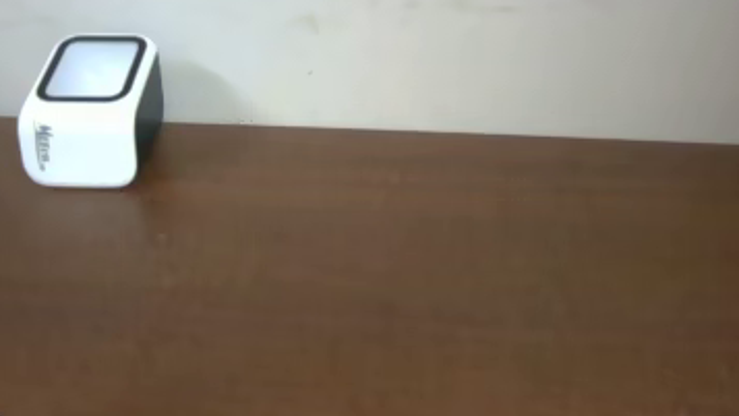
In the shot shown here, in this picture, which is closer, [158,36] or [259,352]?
[259,352]

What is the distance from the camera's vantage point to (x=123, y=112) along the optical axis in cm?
49.9

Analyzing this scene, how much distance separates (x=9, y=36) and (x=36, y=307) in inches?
13.18

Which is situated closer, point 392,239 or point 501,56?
point 392,239

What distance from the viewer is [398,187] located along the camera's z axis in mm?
528

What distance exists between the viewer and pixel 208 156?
571 millimetres

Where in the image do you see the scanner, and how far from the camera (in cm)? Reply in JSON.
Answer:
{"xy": [90, 114], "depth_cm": 49.6}

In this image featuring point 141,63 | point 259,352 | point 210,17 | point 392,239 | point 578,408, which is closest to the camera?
point 578,408

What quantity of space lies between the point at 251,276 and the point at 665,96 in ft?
1.32

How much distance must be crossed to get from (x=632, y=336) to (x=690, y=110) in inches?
11.98

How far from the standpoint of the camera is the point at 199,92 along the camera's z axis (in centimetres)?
62.3

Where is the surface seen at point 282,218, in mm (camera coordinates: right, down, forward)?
(-64, 8, 486)

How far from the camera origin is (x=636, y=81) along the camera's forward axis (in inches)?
23.31

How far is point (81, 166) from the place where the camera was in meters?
0.51

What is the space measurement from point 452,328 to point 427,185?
0.17m

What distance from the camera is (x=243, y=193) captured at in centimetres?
51.7

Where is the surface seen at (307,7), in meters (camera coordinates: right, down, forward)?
(-0.054, -0.174, 0.580)

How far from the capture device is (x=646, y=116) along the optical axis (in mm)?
608
